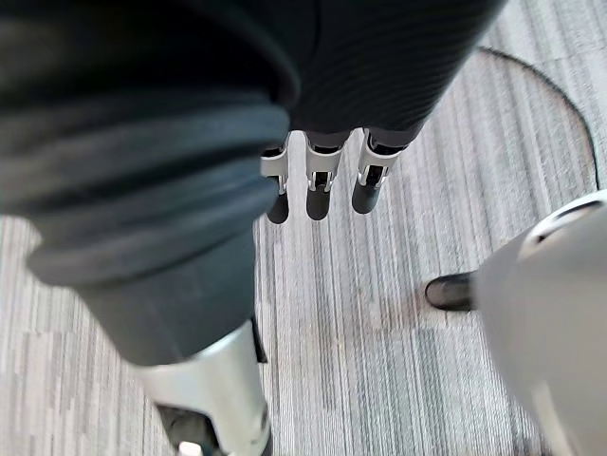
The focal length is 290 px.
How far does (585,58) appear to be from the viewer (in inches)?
18.37

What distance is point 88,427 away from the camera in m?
0.882

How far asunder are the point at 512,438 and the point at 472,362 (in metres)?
0.134

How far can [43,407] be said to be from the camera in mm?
987

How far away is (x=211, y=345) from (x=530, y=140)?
24.87 inches

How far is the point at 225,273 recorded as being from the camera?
2.43 inches

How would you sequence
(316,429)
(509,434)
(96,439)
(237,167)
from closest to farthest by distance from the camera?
1. (237,167)
2. (509,434)
3. (316,429)
4. (96,439)

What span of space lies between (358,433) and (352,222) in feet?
1.344

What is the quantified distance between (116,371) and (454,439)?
2.874 feet

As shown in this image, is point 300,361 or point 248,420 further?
point 300,361

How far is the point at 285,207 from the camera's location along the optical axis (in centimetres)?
17.2

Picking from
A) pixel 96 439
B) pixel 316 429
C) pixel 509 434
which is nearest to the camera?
pixel 509 434

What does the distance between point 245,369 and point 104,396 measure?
3.482 ft

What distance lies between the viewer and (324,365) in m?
0.591

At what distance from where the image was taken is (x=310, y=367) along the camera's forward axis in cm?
60.2

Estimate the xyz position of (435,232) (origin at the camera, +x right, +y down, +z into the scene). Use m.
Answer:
(0.260, -0.014, 0.535)

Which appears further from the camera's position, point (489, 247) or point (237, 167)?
point (489, 247)

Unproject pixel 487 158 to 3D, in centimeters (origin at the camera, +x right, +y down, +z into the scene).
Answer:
(34.3, -14.6, 51.6)

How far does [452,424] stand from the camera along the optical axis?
502 millimetres

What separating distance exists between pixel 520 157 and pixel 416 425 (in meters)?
0.506

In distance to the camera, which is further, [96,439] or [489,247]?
[96,439]

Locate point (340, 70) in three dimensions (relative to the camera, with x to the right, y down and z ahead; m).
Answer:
(0.010, -0.037, 0.064)

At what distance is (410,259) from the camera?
54.6 centimetres
